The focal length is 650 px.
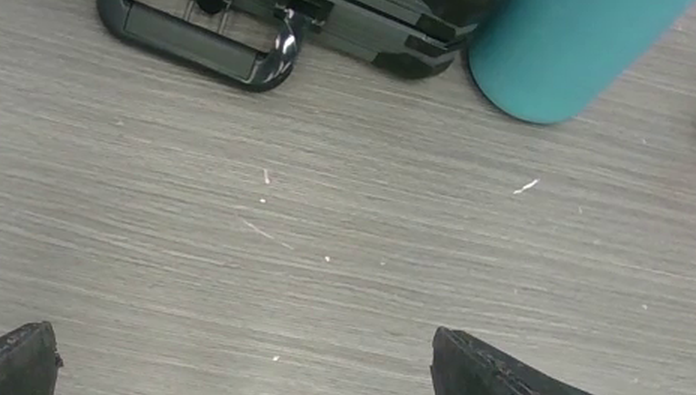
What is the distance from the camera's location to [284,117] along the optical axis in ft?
1.470

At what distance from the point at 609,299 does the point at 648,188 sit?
10.0 cm

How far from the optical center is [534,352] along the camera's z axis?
0.433 m

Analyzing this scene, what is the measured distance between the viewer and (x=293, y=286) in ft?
1.317

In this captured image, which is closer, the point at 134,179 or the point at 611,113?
the point at 134,179

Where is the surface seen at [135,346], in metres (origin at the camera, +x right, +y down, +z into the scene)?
(-0.123, 0.086, 0.358)

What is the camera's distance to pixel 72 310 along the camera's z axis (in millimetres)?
355

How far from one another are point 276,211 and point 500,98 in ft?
0.610

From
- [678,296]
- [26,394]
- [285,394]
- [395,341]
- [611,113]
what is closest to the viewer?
[26,394]

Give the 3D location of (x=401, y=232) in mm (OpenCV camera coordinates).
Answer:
(34, 24, 439)

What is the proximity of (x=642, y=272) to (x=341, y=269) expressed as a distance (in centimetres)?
22.0

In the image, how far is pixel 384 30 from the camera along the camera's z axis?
0.442 m

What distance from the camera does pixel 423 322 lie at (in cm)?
41.8

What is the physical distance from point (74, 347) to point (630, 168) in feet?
1.363

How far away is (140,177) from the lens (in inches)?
15.75

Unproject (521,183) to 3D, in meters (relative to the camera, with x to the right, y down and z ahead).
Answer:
(0.120, -0.008, 0.484)

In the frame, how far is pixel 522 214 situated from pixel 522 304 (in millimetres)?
66

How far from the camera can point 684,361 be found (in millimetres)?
464

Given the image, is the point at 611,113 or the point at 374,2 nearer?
the point at 374,2

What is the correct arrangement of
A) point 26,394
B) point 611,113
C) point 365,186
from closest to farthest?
point 26,394 → point 365,186 → point 611,113

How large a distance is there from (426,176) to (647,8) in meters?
0.158

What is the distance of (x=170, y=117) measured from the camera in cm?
42.3
